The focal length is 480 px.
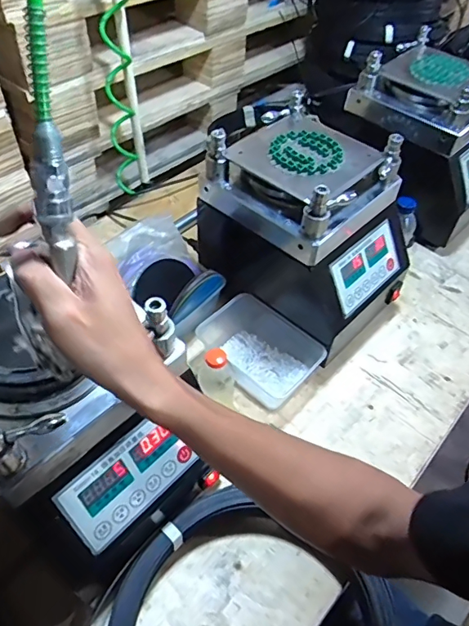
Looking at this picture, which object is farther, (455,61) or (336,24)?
(336,24)

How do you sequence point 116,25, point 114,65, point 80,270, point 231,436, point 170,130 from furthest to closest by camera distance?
point 170,130 → point 114,65 → point 116,25 → point 231,436 → point 80,270

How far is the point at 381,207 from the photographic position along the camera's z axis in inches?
29.94

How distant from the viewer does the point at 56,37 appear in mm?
850

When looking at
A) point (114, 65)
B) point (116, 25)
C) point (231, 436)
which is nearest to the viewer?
point (231, 436)

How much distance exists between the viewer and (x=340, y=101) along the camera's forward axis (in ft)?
3.770

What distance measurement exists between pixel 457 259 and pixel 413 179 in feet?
0.605

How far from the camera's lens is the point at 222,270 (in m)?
0.845

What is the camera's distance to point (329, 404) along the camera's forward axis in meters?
0.739

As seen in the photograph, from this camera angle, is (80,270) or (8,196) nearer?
(80,270)

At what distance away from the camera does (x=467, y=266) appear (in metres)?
0.956

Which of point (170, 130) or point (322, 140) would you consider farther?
point (170, 130)

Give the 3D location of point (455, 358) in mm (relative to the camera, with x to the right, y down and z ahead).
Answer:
(372, 76, 813)

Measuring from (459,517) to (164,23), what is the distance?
1.161 meters

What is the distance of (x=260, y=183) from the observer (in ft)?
2.191

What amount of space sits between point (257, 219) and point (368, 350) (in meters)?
0.309

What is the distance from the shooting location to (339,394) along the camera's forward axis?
75.4 cm

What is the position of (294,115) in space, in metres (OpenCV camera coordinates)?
(0.095, -0.313, 0.765)

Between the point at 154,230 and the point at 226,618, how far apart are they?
0.543 meters

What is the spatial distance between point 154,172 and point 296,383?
0.752 meters

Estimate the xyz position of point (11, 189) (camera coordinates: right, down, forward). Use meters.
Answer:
(-0.452, -0.251, 0.978)

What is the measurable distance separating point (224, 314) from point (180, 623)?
1.432ft

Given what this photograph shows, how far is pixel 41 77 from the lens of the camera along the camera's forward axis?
267 millimetres
